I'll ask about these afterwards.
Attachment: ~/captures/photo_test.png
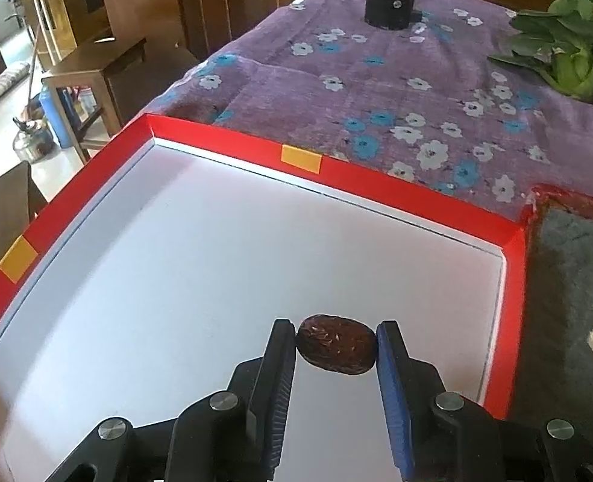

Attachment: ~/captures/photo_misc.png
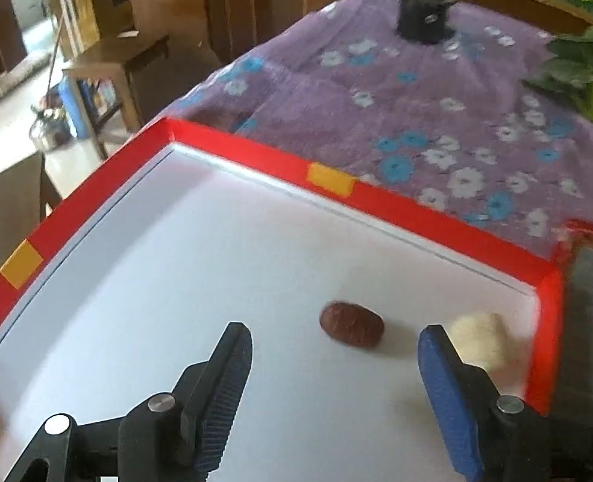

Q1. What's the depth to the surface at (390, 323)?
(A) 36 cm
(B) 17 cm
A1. B

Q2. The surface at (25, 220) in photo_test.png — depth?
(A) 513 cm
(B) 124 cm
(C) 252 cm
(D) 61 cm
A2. D

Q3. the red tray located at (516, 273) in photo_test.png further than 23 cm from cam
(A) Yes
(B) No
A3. B

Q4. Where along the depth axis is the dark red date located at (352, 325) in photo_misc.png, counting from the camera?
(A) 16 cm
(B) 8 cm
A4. A

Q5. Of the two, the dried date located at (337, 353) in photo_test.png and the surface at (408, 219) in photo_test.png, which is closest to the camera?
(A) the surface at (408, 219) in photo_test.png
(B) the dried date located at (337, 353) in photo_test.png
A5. B

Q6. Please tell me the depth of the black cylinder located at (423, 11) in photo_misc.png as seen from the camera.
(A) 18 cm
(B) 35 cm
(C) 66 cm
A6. B

